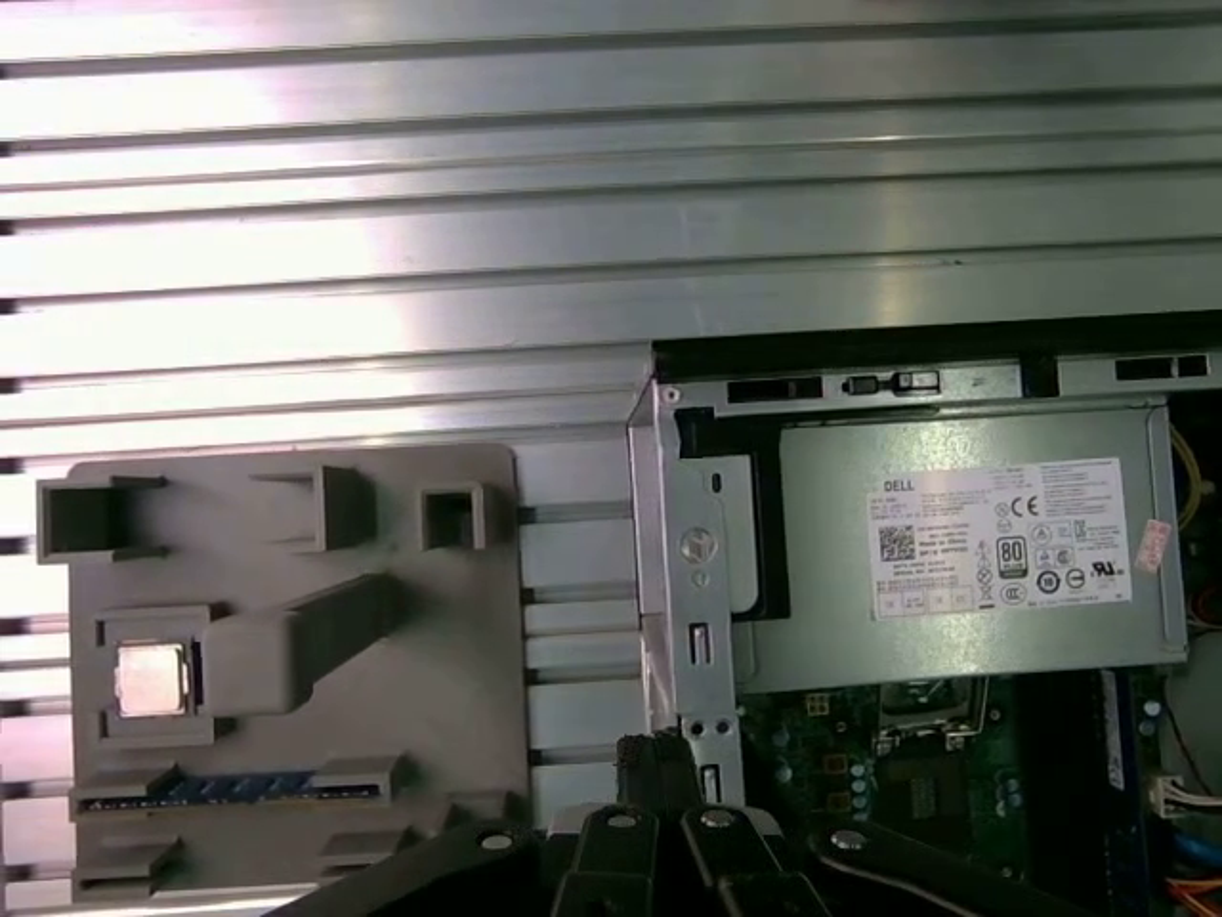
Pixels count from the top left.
Width-wise, the cpu seen at (155,677) comes in at 3.4 centimeters.
